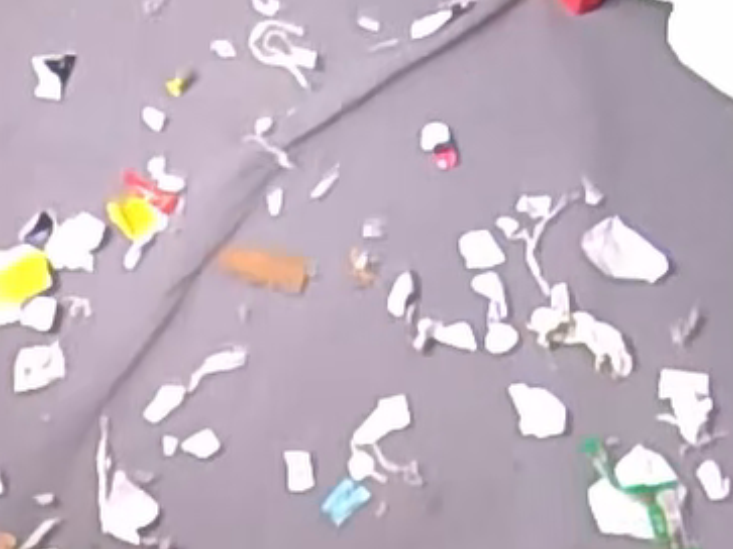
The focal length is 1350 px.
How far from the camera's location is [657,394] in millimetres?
1402

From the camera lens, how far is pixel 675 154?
1537mm

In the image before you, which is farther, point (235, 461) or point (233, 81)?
point (233, 81)

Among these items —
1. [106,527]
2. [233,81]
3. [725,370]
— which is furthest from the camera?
[233,81]

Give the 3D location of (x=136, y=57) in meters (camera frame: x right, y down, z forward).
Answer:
(-0.276, -0.260, 1.597)

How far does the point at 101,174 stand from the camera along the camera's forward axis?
59.51 inches

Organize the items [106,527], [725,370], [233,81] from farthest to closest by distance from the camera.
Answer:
[233,81], [725,370], [106,527]

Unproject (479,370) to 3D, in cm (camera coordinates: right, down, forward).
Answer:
(11.6, 9.9, 140.6)

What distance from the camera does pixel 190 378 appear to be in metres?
1.371

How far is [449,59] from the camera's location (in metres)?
1.621

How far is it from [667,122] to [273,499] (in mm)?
630

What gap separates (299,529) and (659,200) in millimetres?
552

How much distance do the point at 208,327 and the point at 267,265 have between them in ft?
0.340

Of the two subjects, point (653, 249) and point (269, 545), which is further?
point (653, 249)

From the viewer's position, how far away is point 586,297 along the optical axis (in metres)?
1.472

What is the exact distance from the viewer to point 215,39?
1.618 m

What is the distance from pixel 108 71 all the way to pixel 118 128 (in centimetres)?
8.1

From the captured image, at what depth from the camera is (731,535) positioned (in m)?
1.319

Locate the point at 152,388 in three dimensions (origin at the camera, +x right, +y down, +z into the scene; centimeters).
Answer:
(-21.7, 11.6, 135.7)

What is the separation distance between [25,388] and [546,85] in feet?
2.289

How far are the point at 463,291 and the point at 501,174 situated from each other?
162 millimetres

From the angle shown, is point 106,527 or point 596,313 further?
point 596,313

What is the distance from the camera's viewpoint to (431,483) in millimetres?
1345
